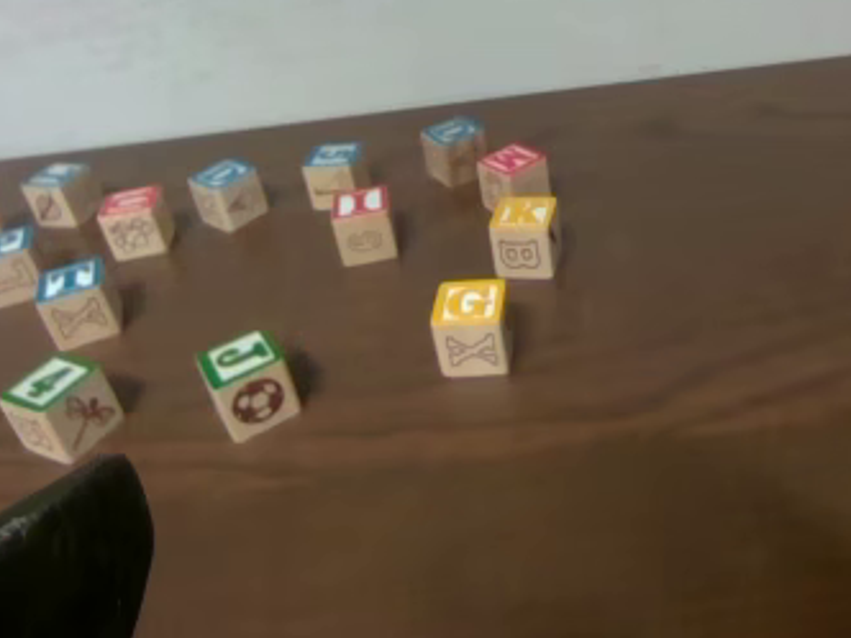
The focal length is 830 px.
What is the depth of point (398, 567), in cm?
28.4
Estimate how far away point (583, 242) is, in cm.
44.2
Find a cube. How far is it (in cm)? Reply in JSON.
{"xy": [62, 411], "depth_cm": 33.3}
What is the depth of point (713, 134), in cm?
53.2
